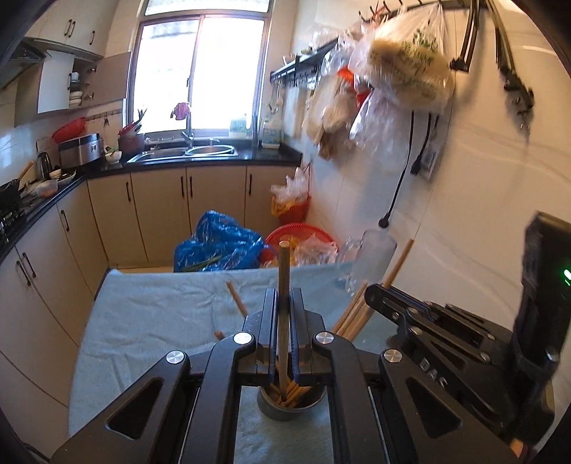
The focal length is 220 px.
- Kindly provide the distance between the cup near x=291, y=410 and the upright chopstick near x=284, y=286.
- 182 millimeters.
- For this image, determine the depth of the cup near x=291, y=410.
- 186 millimeters.
- Could you estimate how far the spot at x=253, y=95 is from the camera?
- 1543 millimeters.
- How far is it from the cloth near x=161, y=314 over to the spot at x=431, y=171?
- 716 millimeters.
- Hey, which is nearer the camera, the upright chopstick near x=284, y=286 or the spot at x=321, y=204?
- The upright chopstick near x=284, y=286.
- Compare the depth of the cloth near x=161, y=314 and the spot at x=375, y=131. Which is farther?
- The spot at x=375, y=131.
- Looking at this photo, would you say the spot at x=431, y=171 is nearer to the camera than the spot at x=172, y=191?
- Yes.
- What is the distance between the spot at x=375, y=131 and the spot at x=321, y=204, measured point to point?
- 600 millimeters.
